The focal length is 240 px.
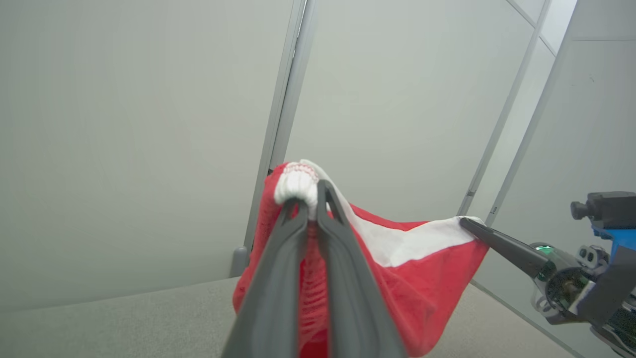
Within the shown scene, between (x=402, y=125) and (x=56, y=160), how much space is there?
923mm

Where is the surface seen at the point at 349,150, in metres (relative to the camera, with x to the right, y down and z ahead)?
(0.103, -0.072, 0.788)

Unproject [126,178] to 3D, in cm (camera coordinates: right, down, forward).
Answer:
(-41.2, 1.3, 51.3)

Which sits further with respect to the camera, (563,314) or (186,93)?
(186,93)

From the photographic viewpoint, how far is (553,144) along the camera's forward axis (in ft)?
3.30

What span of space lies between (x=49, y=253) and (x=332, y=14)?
2.783 feet

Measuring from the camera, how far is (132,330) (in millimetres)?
300

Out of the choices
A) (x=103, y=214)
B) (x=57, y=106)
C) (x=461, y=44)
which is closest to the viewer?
(x=57, y=106)

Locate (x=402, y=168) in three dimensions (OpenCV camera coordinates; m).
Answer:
(0.327, -0.014, 0.941)

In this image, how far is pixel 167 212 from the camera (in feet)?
1.89

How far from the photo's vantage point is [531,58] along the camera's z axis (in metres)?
1.04

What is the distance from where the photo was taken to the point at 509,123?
112.8 cm

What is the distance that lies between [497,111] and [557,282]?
1190 millimetres

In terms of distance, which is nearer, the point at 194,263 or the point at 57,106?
the point at 57,106

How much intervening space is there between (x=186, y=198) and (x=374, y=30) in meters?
0.68

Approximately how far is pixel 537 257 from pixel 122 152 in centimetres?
68.4

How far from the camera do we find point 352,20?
2.121ft

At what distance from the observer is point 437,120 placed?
3.102 ft

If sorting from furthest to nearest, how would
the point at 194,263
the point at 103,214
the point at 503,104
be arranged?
the point at 503,104, the point at 194,263, the point at 103,214

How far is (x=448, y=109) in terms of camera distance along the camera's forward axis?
958 millimetres

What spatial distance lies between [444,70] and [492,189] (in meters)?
0.71

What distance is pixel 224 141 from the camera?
1.937ft

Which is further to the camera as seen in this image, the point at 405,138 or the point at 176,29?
the point at 405,138
